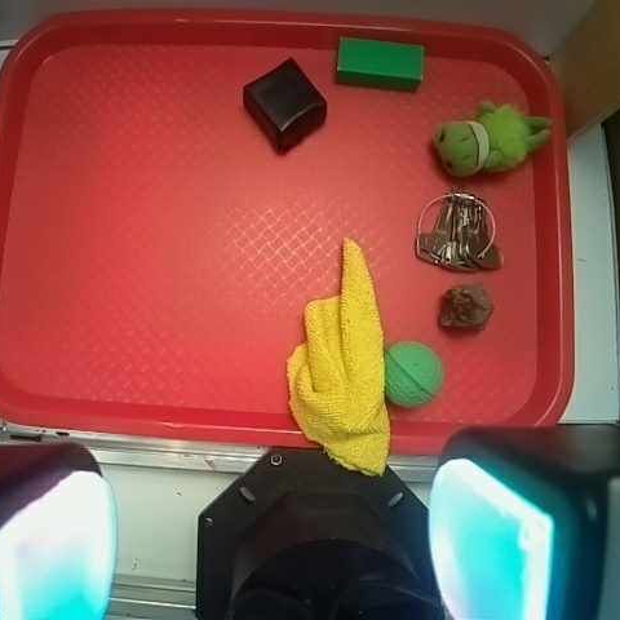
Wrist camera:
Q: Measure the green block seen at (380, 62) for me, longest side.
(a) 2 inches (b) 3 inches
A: (b)
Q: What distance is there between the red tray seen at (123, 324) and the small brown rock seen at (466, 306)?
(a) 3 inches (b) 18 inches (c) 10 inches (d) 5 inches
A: (c)
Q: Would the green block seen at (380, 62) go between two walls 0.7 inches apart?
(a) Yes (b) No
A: (b)
